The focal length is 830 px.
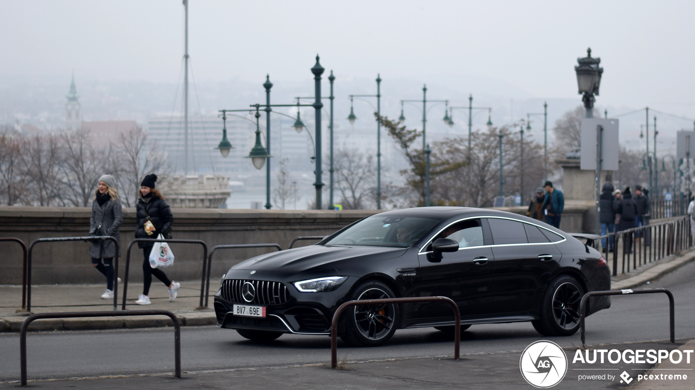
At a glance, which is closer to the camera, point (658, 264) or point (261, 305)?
point (261, 305)

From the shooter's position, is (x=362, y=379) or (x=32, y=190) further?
(x=32, y=190)

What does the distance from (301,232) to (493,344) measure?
7.39 m

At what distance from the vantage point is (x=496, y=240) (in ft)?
30.8

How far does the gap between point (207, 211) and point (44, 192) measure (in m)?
63.3

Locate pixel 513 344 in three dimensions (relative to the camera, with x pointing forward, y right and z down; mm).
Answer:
(9094, 1829, 1646)

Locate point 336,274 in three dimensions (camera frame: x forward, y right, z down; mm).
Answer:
(8172, -104, 786)

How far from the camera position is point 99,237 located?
10.9 metres

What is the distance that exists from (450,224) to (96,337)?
417cm

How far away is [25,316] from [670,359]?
7.06 meters

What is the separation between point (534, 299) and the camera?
9492 millimetres

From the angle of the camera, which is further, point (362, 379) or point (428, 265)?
point (428, 265)

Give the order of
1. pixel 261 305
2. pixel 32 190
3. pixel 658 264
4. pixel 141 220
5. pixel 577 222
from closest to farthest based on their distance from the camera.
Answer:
1. pixel 261 305
2. pixel 141 220
3. pixel 658 264
4. pixel 577 222
5. pixel 32 190

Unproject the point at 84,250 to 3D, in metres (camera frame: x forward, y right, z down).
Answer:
(13.39, -4.25, 0.89)

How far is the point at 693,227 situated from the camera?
21.4m

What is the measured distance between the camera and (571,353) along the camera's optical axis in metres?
7.90

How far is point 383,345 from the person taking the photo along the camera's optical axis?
28.0ft

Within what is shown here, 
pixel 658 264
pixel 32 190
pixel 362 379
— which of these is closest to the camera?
pixel 362 379

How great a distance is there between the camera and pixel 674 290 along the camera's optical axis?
15719 mm

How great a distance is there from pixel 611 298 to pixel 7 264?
32.8ft

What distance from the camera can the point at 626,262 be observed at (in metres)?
19.3

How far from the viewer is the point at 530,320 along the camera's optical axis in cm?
948

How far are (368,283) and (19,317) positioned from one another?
4297 mm
